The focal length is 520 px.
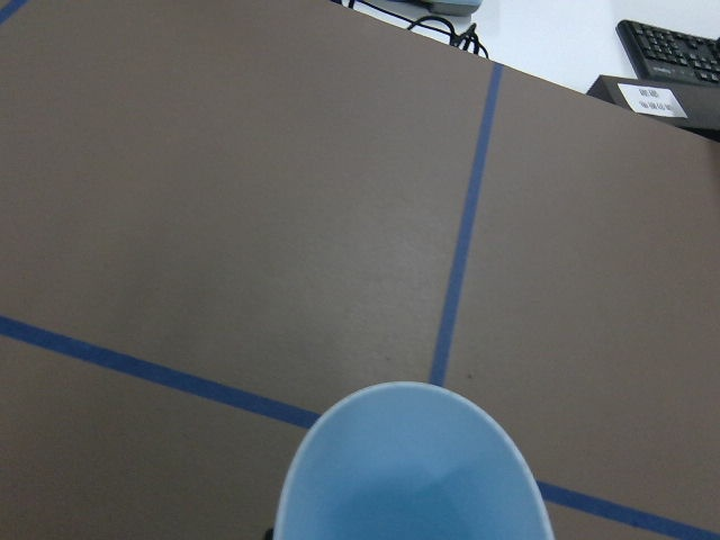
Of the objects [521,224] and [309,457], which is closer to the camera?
[309,457]

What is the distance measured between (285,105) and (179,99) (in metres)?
0.08

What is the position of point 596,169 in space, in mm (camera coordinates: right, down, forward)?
(207, -87, 455)

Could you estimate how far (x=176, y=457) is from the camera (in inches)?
10.65

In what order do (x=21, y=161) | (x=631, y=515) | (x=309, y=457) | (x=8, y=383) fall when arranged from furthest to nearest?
(x=21, y=161) → (x=631, y=515) → (x=8, y=383) → (x=309, y=457)

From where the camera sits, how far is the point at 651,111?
0.56 m

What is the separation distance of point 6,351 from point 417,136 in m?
0.32

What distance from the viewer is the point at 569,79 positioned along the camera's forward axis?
68.7 centimetres

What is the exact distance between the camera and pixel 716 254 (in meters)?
0.43

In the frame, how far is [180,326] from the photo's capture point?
1.006ft

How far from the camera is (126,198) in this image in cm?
34.4

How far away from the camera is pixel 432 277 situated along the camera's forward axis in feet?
1.19

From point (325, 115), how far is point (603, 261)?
24.8 cm

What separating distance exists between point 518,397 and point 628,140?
298 mm

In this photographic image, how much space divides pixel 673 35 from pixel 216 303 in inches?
31.95

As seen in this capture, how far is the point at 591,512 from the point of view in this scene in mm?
299

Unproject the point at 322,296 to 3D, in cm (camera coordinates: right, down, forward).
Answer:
(-2.5, 1.8, 33.6)

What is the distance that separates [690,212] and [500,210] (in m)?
0.18

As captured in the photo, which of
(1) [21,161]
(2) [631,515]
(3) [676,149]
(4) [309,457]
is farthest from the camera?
(3) [676,149]

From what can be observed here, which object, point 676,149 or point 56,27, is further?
point 676,149

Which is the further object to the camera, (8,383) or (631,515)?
(631,515)

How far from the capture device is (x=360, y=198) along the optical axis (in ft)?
1.26

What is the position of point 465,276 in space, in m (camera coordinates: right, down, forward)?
(0.074, 0.006, 0.367)
